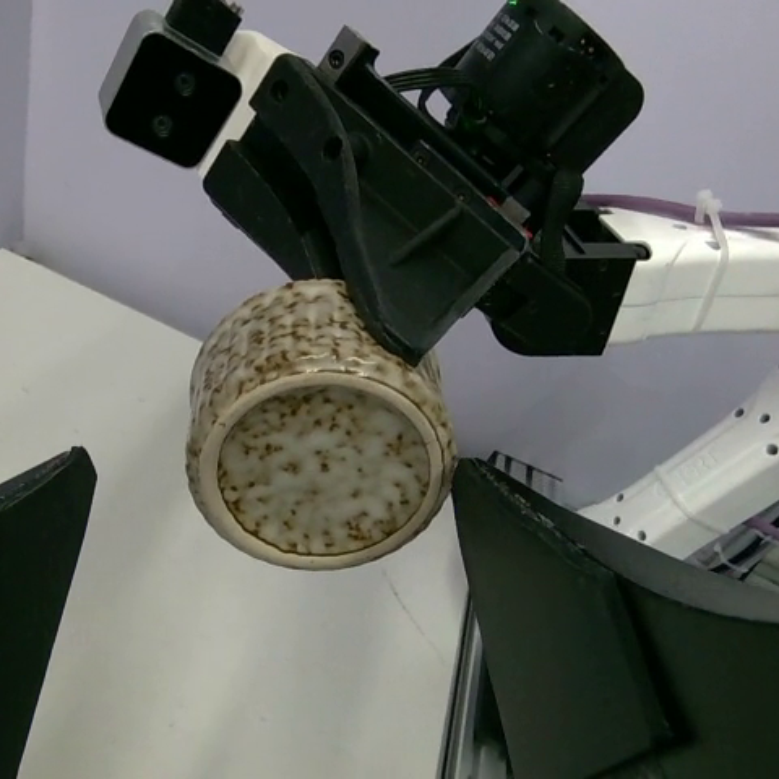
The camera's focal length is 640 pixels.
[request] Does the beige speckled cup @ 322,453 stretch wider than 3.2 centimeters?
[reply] yes
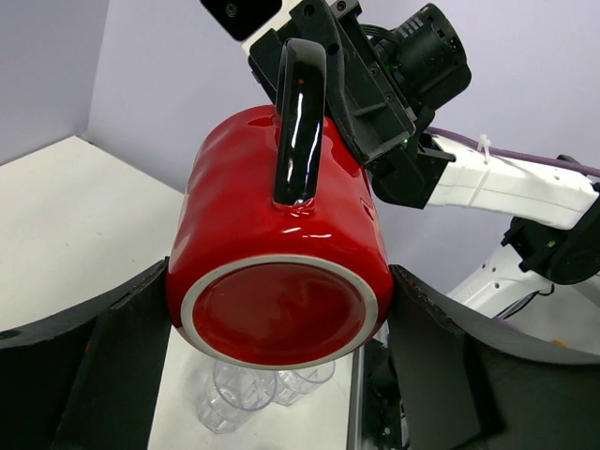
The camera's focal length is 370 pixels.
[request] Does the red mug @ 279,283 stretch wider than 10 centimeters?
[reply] no
